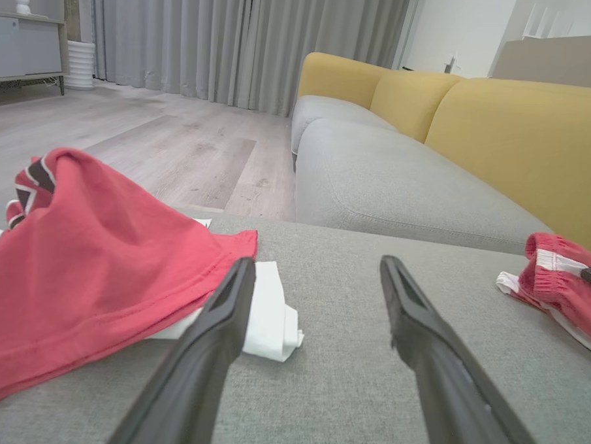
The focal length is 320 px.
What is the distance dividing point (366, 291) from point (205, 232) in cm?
14.6

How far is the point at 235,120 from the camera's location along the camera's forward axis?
9.244 ft

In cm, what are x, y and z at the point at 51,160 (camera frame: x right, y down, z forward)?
(-13.7, -3.4, 18.5)

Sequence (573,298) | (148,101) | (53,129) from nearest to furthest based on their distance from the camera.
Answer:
1. (573,298)
2. (53,129)
3. (148,101)

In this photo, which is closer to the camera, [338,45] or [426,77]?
[426,77]

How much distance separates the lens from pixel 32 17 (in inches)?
79.24

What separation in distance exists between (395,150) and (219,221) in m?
0.767

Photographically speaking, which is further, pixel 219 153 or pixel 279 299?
pixel 219 153

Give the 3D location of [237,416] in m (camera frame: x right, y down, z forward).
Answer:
(-0.031, 0.102, 0.163)

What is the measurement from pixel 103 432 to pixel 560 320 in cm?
36.2

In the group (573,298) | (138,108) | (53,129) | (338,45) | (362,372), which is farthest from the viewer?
(338,45)

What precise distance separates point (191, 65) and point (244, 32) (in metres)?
0.635

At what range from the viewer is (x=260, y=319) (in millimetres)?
198

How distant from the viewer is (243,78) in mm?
3432

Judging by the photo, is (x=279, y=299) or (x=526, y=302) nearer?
(x=279, y=299)

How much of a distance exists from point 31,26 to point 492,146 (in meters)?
2.664

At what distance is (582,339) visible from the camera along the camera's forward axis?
255mm

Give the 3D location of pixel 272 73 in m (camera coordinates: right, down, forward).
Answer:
(-0.233, -1.543, 3.425)

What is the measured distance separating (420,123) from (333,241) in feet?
4.909

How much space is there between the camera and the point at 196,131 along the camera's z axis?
2.236m

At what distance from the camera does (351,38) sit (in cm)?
328.8

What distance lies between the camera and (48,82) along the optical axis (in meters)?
2.650

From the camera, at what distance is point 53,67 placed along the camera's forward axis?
7.551ft
